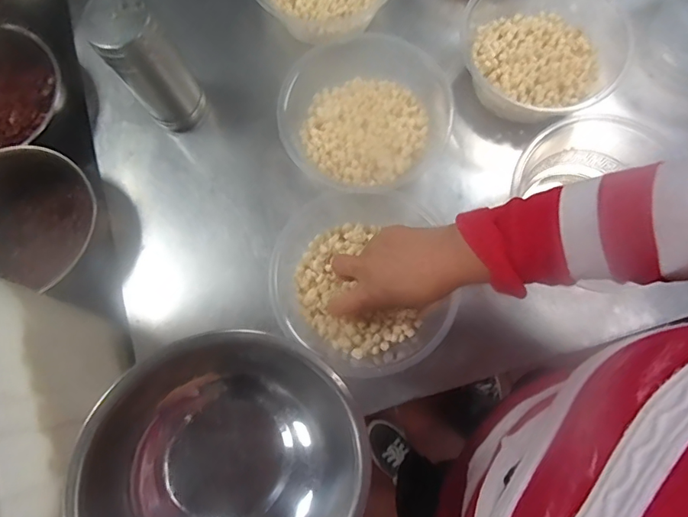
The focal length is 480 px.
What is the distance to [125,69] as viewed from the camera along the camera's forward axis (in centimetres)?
44.5

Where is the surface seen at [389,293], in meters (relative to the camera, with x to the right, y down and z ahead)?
(0.038, 0.029, 0.397)

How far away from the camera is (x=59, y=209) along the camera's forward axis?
1.822ft

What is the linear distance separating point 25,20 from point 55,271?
0.284 meters

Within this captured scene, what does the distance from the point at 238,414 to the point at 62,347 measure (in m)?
0.172

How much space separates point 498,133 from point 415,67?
0.424 ft

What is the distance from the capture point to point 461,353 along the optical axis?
488mm

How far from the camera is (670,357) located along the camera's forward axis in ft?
0.793

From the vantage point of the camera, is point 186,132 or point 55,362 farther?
point 186,132

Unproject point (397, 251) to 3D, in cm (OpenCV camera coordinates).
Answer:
(4.4, -0.6, 40.1)

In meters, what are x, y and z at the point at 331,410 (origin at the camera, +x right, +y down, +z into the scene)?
(-0.008, 0.095, 0.302)

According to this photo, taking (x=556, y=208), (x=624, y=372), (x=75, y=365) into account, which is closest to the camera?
(x=624, y=372)

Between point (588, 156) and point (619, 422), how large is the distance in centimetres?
35.2

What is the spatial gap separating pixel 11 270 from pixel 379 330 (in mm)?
415

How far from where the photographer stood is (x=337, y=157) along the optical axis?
0.498m

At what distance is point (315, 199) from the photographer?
520 mm

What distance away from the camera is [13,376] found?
0.312 m

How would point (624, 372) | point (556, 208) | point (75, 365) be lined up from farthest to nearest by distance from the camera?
point (75, 365), point (556, 208), point (624, 372)

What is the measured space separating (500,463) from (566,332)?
179 millimetres

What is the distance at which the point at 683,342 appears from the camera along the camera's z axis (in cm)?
25.2

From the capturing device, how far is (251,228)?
1.692 ft

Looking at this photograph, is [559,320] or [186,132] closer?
[559,320]

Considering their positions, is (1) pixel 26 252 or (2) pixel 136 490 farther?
(1) pixel 26 252
